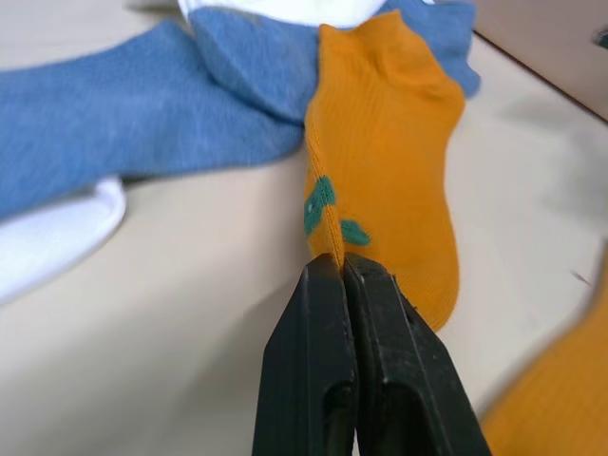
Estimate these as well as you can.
How far is pixel x=85, y=73 located from pixel x=210, y=211 (cm)? Format: JSON
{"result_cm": 8.5}
Pixel x=72, y=237 is how far from pixel x=575, y=315 (cm)? Format: JSON
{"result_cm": 19.9}
What's the distance to pixel x=85, y=73 from the camera position (cm)? Format: JSON
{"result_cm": 16.1}
Between pixel x=575, y=315 and pixel x=72, y=237, what's closest to the camera? Format: JSON
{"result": "pixel x=72, y=237"}
Pixel x=432, y=351 and pixel x=105, y=186: which of them is farther from the lens? Format: JSON
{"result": "pixel x=105, y=186"}
Give me the depth of pixel x=533, y=72. [cm] Format: JSON
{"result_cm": 31.8}
Report the point-to-point distance between pixel x=432, y=351 and pixel x=533, y=72. [cm] Format: JSON
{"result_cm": 34.6}
